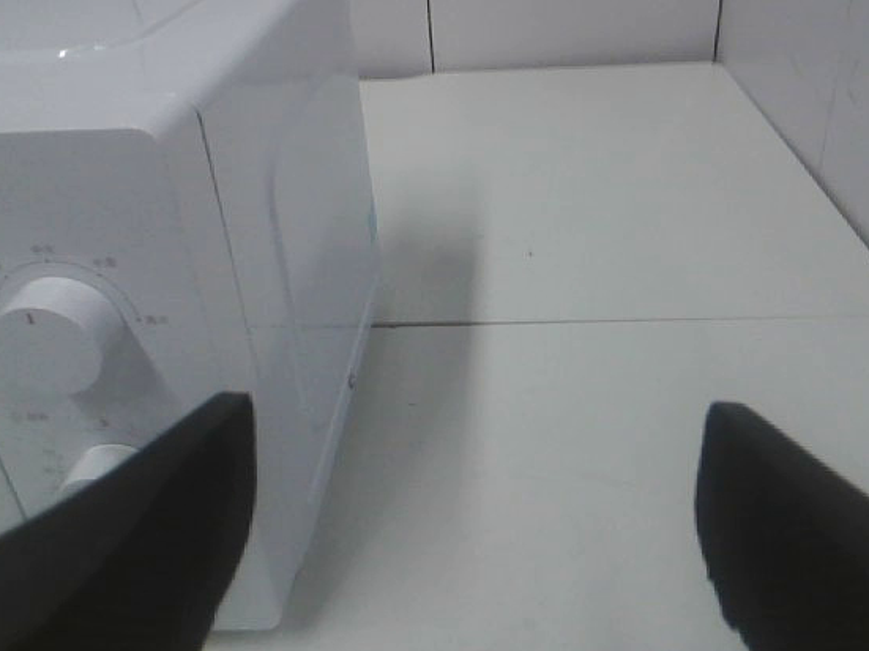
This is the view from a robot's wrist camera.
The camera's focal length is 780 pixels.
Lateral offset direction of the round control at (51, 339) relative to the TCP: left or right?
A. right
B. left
B. left
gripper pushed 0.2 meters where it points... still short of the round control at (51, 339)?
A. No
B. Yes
A. No
